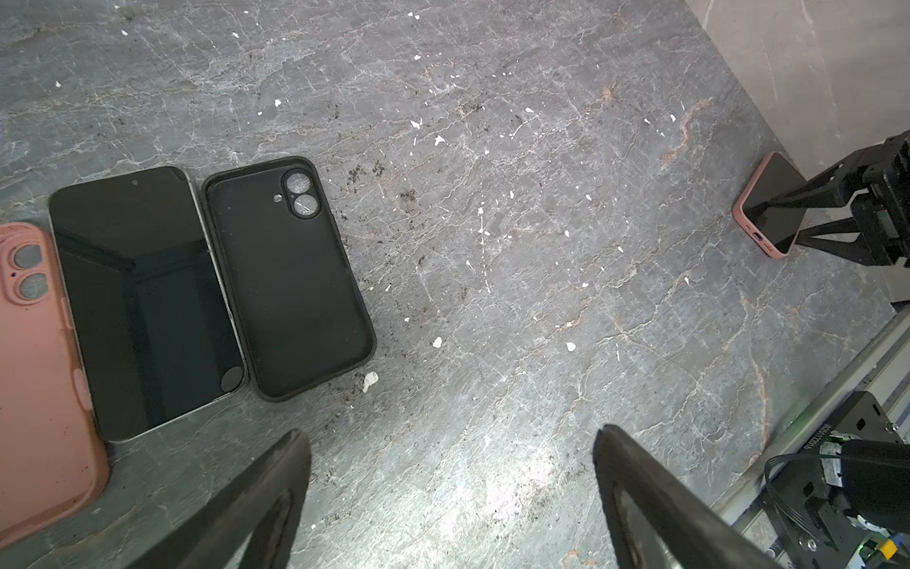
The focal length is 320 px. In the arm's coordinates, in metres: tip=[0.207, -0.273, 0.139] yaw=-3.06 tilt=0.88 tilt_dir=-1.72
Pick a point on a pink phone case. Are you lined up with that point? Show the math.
Pink phone case: pixel (741, 218)
Spot straight below the gripper: (399, 429)
Gap right in the picture ≈ 0.379 m
Gap up in the picture ≈ 0.198 m
Picture right, in the arm's axes = (cos(yaw), sin(yaw)) = (cos(-3.06), sin(-3.06)) = (-0.997, -0.082)
Picture up, in the arm's axes = (-sin(yaw), cos(yaw)) = (0.082, -0.997)
Move = gap right × picture right + gap up × picture up = 0.379 × (-0.997, -0.082) + 0.198 × (0.082, -0.997) = (-0.362, -0.228) m
Target = tip + move = (0.207, -0.273) + (-0.362, -0.228) = (-0.155, -0.501) m
Length of the move = √((-0.362)² + (-0.228)²) = 0.428 m
Lined up (within 0.02 m)? 0.428 ≥ 0.02, so no
